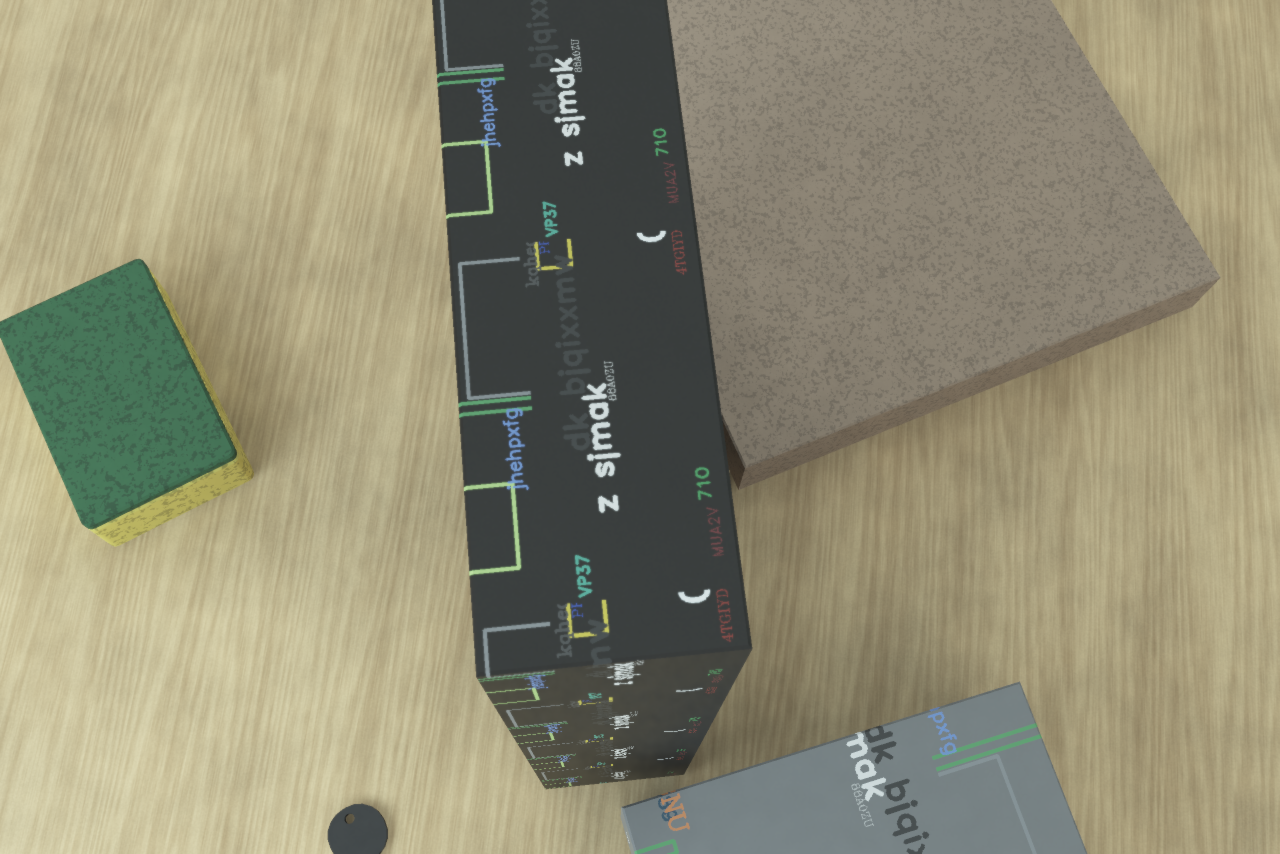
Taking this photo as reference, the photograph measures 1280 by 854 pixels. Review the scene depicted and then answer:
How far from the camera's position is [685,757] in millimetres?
485

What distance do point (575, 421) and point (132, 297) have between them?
0.356 m

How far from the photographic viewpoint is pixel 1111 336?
61.5 cm

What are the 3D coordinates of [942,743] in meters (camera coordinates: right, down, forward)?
(0.110, 0.115, 0.498)

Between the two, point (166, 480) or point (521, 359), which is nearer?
point (521, 359)

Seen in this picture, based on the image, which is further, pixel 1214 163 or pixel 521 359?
pixel 1214 163

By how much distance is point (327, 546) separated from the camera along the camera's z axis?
0.584 m

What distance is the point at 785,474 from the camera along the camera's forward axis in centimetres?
59.8

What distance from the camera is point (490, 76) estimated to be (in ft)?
1.053

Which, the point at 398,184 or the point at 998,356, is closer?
the point at 998,356

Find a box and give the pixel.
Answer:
(907, 211)

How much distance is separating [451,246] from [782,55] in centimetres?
36.5

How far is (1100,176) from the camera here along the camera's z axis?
24.08 inches

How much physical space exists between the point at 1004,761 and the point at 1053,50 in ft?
1.085

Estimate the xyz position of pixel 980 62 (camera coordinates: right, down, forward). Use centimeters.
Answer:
(15.7, -16.8, 63.0)

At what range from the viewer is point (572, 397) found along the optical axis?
11.61 inches

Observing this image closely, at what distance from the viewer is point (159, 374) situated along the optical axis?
0.571m

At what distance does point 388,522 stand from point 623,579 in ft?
1.060
